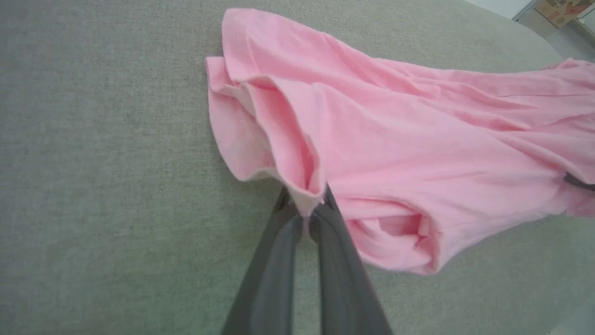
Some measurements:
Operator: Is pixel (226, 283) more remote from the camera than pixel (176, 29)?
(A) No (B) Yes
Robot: A
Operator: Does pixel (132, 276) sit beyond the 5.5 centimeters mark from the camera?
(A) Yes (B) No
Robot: A
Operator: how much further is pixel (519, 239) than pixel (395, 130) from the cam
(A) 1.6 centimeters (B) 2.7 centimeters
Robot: B
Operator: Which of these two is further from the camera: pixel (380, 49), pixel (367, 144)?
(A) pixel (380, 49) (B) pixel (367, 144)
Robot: A
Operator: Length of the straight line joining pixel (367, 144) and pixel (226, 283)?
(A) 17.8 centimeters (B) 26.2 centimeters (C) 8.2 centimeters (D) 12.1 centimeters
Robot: D
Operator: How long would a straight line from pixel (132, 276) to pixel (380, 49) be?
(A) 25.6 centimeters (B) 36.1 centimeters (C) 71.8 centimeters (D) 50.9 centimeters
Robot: A
